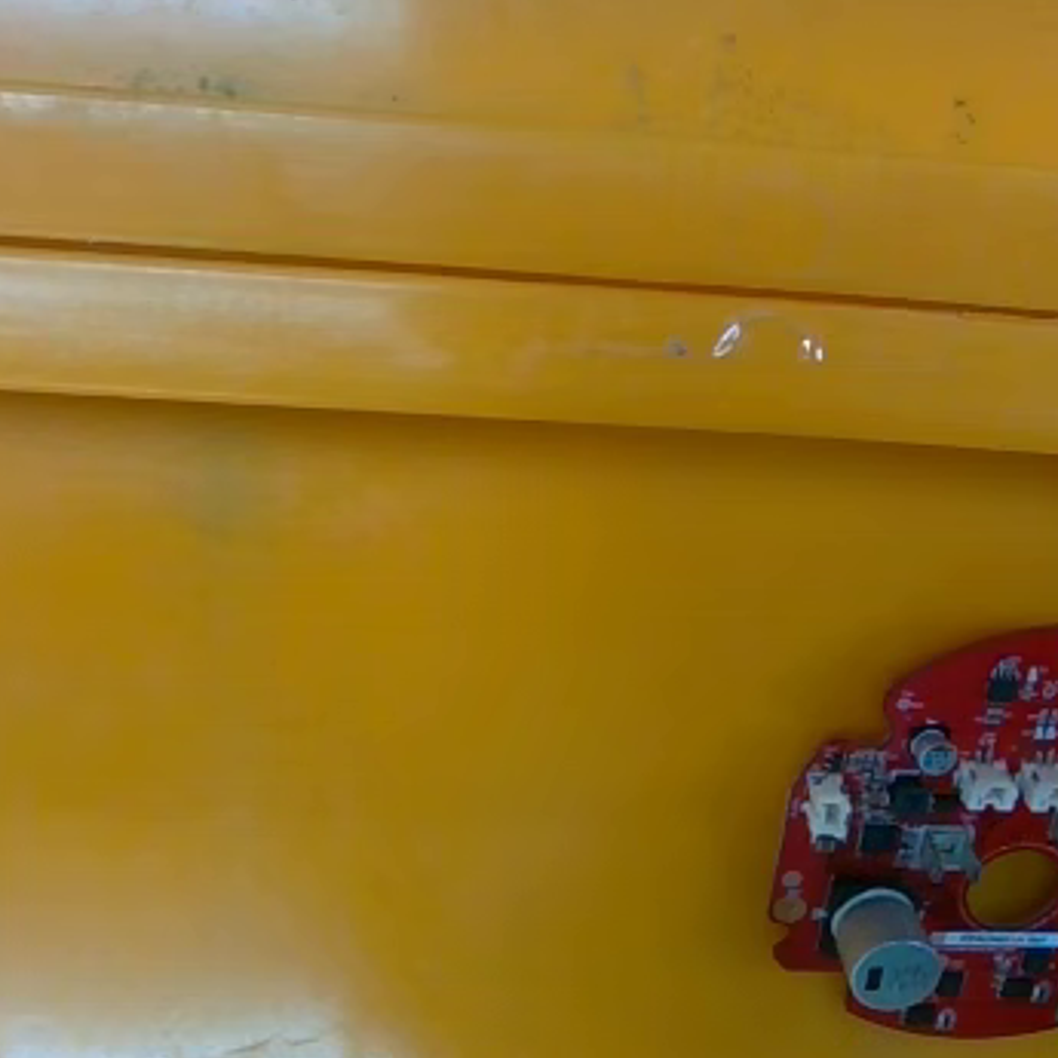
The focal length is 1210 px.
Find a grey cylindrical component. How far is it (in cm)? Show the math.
Location: (881, 949)
Opposite edges: (854, 895), (911, 1003)
Size in the image = √((911 - 854)² + (1003 - 895)²) = 122 px
True size ≈ 2.1 cm
Distance = focal length × true size / size in the image = 1210 × 2.1 / 122 = 20.8 cm
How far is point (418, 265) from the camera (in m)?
0.13
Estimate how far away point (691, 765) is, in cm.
21.7
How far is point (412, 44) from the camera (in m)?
0.18
